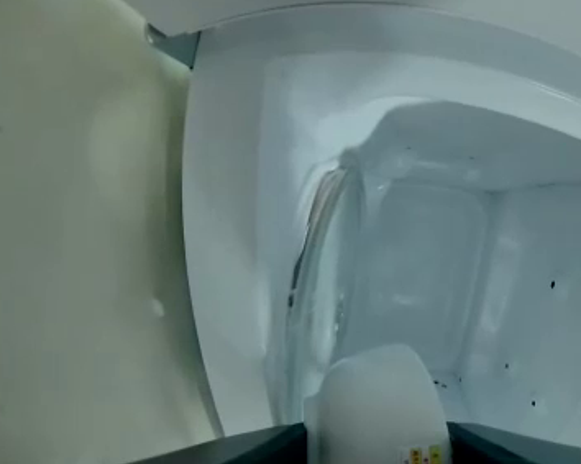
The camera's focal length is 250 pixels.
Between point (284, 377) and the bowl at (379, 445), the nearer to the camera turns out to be the bowl at (379, 445).
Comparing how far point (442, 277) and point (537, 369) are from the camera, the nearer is point (537, 369).
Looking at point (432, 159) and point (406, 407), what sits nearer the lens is point (406, 407).
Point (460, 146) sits 0.18 m from the camera.
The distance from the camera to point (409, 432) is 0.06 m.
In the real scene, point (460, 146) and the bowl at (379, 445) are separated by 0.22 m, point to point.
